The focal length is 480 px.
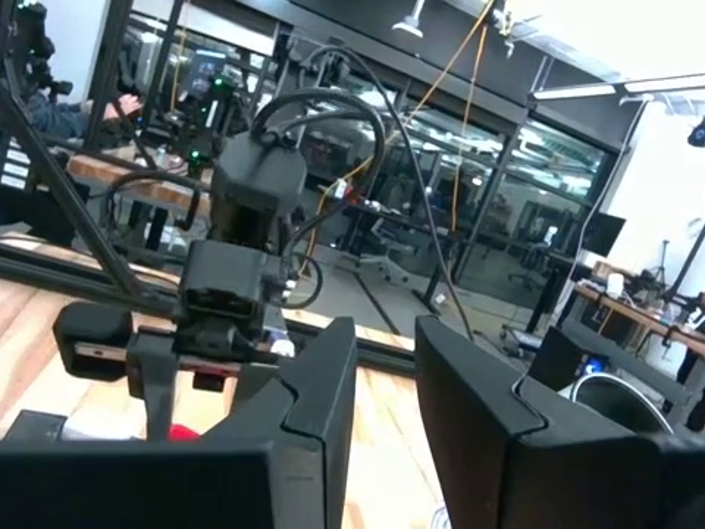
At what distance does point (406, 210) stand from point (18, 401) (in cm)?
409.0

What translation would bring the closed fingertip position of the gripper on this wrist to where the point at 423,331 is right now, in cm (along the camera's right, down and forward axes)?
(0.4, -0.4, -1.2)

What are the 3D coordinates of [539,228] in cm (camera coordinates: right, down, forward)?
(190.4, -36.6, 487.4)

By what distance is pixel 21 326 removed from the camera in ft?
1.692

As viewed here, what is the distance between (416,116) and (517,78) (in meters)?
1.062

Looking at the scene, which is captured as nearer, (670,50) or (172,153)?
(172,153)

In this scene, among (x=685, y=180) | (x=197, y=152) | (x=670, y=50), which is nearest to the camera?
(x=197, y=152)

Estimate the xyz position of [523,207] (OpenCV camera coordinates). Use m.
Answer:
(1.720, -0.569, 4.819)

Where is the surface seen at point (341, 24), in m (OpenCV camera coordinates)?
(-0.099, -2.118, 4.192)

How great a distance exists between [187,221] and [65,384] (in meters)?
1.156

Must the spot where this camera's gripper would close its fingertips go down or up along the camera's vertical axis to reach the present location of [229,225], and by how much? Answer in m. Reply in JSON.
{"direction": "up", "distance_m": 0.044}

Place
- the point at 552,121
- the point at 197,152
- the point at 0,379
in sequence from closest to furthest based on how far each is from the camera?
the point at 0,379 → the point at 197,152 → the point at 552,121

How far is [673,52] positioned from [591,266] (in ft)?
6.128

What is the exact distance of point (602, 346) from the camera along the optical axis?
3298 millimetres

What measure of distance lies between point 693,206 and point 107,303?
4571 millimetres

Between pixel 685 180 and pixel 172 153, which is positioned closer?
pixel 172 153

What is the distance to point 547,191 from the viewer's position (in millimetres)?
4812

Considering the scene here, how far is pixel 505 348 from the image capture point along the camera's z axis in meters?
3.826

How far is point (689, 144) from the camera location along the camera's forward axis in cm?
419.4

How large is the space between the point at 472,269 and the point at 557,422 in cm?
494.3

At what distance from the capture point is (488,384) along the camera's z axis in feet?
0.238

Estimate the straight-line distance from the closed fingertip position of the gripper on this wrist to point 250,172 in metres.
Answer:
0.229

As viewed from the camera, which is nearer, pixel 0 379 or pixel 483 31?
pixel 0 379

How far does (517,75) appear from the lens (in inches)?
179.52

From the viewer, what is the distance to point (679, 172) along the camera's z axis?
4170mm

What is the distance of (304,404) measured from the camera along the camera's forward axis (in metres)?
0.067

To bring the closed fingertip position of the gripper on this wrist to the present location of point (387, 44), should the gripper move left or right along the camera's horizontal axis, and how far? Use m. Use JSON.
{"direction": "right", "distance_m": 0.299}
